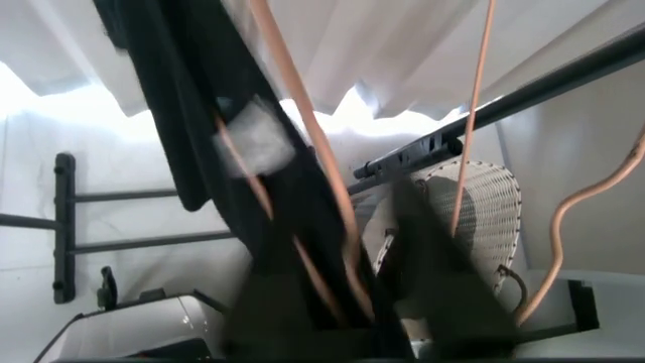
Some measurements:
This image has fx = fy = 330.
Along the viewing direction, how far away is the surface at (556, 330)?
133.5 cm.

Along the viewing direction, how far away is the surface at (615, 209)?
106.0 cm.

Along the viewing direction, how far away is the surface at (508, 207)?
83.6 cm.

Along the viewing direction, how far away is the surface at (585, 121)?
112.7 cm.

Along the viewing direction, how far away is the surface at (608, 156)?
107.0 cm.

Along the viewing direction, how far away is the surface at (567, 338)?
134.2 cm.

